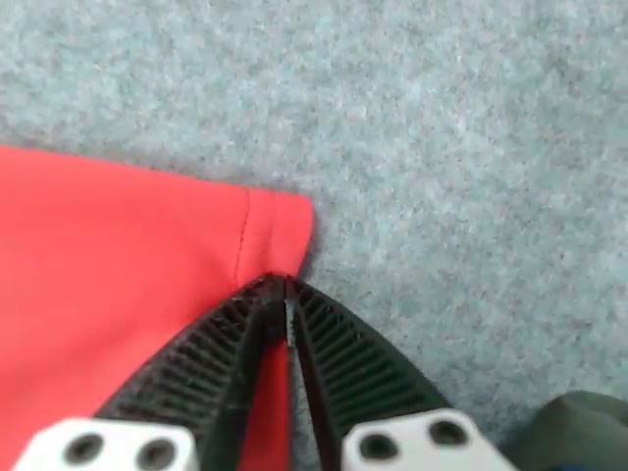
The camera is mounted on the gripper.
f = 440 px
(1) how far away is pixel (326, 152) from the camera in this shot
A: 127 millimeters B: 70 millimeters
Solution: A
(2) How far is pixel (521, 233) from me, looking through this camera?
A: 65 millimeters B: 135 millimeters C: 32 millimeters D: 15 millimeters
Solution: B
(3) Identify whichever of pixel (608, 228) and pixel (329, 302) lies farther from the camera.
A: pixel (608, 228) B: pixel (329, 302)
Solution: A
(4) Pixel (42, 247) vs pixel (406, 400), which is nearer the lens?
A: pixel (42, 247) B: pixel (406, 400)
Solution: B
